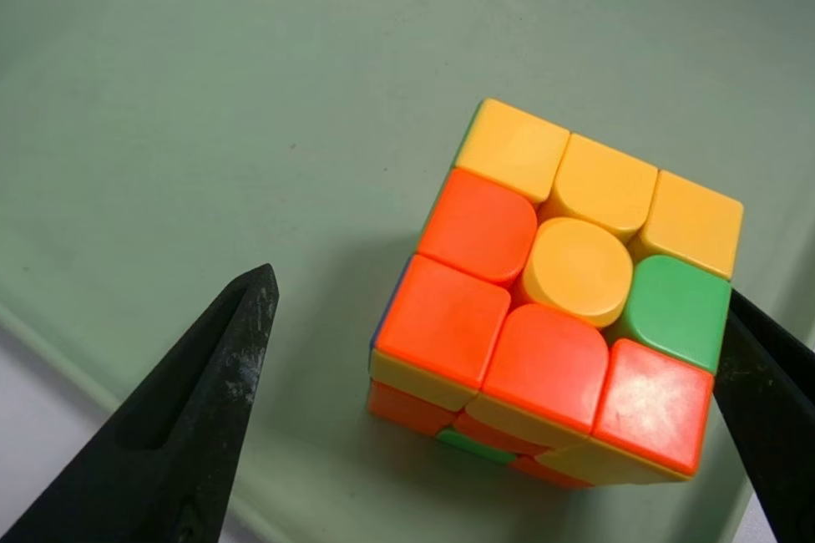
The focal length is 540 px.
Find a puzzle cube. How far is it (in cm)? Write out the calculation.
Position in the image: (560, 301)
Endpoints: (416, 249), (714, 372)
Size in the image = √((714 - 416)² + (372 - 249)²) = 322 px
Physical size ≈ 5.4 cm
Distance = focal length · physical size / size in the image = 540 · 5.4 / 322 = 9.1 cm
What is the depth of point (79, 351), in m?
0.129
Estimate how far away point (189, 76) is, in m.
0.161
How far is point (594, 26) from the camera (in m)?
0.191
